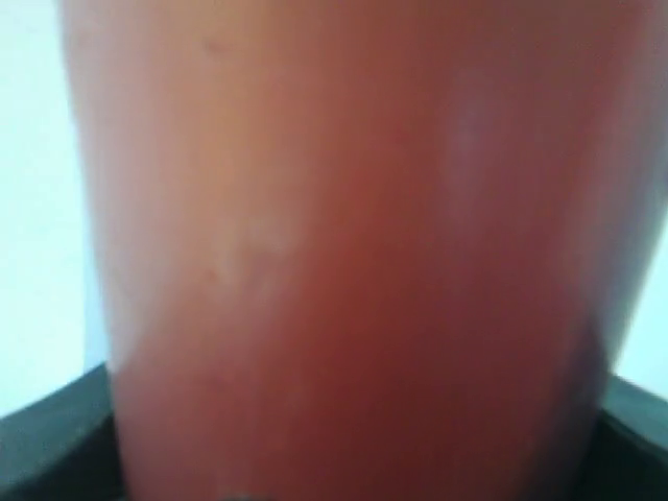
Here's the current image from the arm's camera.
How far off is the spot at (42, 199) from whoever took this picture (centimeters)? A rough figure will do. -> around 35 cm
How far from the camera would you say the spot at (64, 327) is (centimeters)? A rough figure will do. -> around 39 cm
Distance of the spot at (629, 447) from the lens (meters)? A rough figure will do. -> around 0.07 m
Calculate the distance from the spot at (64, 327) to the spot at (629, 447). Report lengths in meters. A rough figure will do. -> around 0.40 m
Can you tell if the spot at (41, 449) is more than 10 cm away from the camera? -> no
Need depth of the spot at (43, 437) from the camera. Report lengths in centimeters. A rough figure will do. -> around 7 cm
